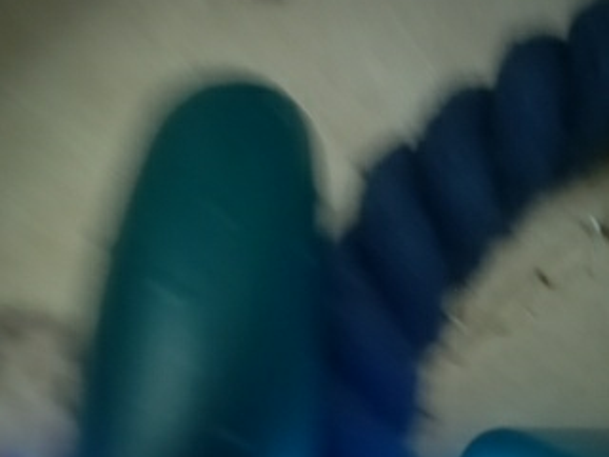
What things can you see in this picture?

A rounded green object, a thick dark blue twisted rope and part of a blue-teal object at the bottom edge, all over a pale surface.

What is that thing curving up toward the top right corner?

It looks like a thick, dark blue twisted rope.

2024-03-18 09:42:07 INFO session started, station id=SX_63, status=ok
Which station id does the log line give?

SX_63

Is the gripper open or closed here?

I can't tell, because the photo is blurry and doesn't clearly show both of the gripper's fingers.

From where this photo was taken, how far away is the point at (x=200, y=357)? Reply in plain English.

5cm.

